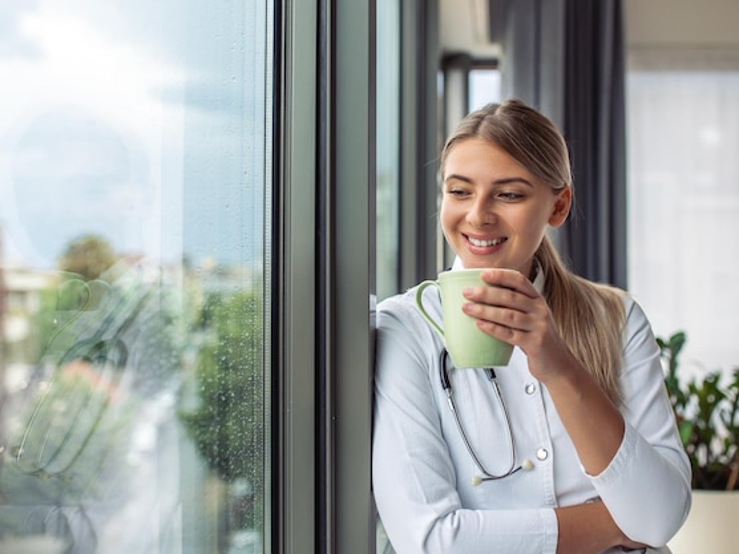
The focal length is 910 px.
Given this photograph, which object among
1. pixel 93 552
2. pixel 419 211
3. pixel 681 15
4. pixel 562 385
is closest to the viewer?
pixel 93 552

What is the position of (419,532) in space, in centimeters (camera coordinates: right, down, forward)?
(6, 30, 105)

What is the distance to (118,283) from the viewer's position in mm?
616

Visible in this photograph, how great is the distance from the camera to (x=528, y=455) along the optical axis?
1.15m

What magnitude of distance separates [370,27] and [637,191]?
336 centimetres

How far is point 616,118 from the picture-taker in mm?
3529

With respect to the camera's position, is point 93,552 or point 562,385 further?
point 562,385

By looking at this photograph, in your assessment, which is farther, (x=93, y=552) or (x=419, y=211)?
(x=419, y=211)

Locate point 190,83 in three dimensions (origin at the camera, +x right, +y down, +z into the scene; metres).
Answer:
(-0.15, -0.16, 0.77)

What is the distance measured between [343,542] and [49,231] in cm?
70

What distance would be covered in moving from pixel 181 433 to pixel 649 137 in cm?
380

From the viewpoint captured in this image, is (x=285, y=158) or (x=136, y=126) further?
(x=285, y=158)

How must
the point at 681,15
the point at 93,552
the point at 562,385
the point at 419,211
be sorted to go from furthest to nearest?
the point at 681,15 > the point at 419,211 > the point at 562,385 > the point at 93,552

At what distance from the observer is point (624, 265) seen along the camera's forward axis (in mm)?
3500

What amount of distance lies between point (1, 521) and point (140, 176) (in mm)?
268

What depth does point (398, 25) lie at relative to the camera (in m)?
2.30

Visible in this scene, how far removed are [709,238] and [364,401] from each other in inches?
138

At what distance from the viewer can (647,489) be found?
1059 millimetres

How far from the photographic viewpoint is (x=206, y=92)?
82 centimetres

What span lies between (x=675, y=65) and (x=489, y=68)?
96 cm

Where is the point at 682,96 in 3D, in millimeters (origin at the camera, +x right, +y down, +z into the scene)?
(1443, -833, 4181)

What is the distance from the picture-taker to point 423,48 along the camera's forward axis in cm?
256

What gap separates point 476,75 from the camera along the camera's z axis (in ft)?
12.6
